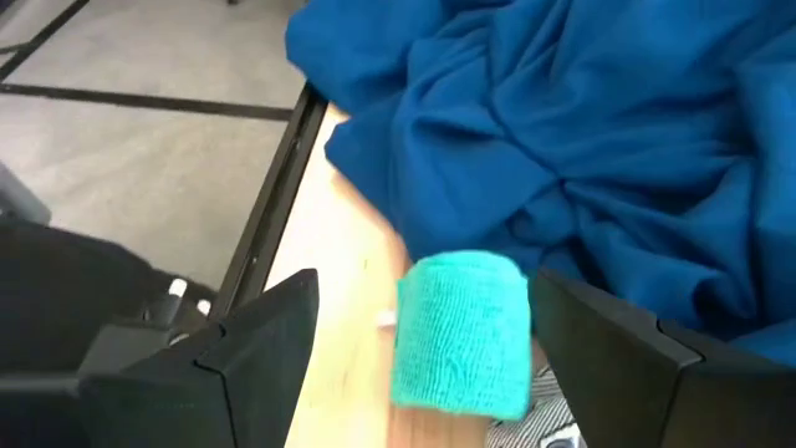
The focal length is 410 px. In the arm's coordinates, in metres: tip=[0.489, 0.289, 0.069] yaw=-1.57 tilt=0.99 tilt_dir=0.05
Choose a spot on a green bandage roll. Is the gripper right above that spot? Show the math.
Green bandage roll: at (463, 330)
Where the gripper would land: (436, 335)
Gap right in the image ≈ 0.009 m
Gap up in the image ≈ 0.001 m
Image right, in the arm's axes = (cos(yaw), sin(yaw)) = (cos(-1.57), sin(-1.57)) = (0.001, -1.000)
Image up, in the arm's axes = (-sin(yaw), cos(yaw)) = (1.000, 0.001)
Move = gap right × image right + gap up × image up = 0.009 × (0.001, -1.000) + 0.001 × (1.000, 0.001) = (0.001, -0.009) m
New position = tip + move = (0.489, 0.289) + (0.001, -0.009) = (0.490, 0.280) m
Length of the move = √(0.001² + (-0.009)²) = 0.009 m
Lined up (within 0.02 m)? 0.009 < 0.02, so yes
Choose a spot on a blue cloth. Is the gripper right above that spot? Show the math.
Blue cloth: at (585, 138)
Where the gripper would land: (436, 335)
Gap right in the image ≈ 0.077 m
Gap up in the image ≈ 0.099 m
Image right, in the arm's axes = (cos(yaw), sin(yaw)) = (cos(-1.57), sin(-1.57)) = (0.001, -1.000)
Image up, in the arm's axes = (-sin(yaw), cos(yaw)) = (1.000, 0.001)
Move = gap right × image right + gap up × image up = 0.077 × (0.001, -1.000) + 0.099 × (1.000, 0.001) = (0.099, -0.077) m
New position = tip + move = (0.489, 0.289) + (0.099, -0.077) = (0.588, 0.212) m
Length of the move = √(0.099² + (-0.077)²) = 0.125 m
Lined up (within 0.02 m)? 0.125 ≥ 0.02, so no
